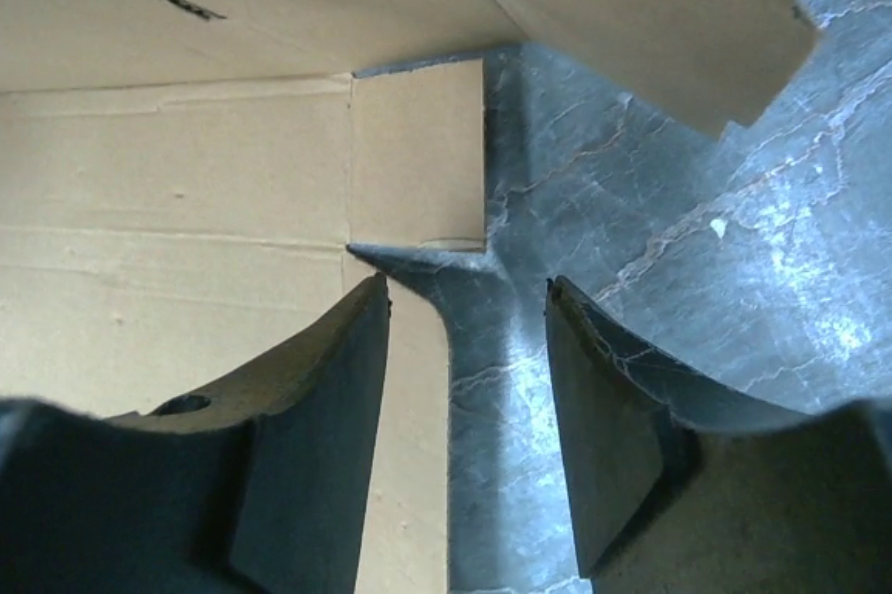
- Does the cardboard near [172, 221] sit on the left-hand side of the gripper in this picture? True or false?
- True
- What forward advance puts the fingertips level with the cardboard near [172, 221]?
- ~68mm
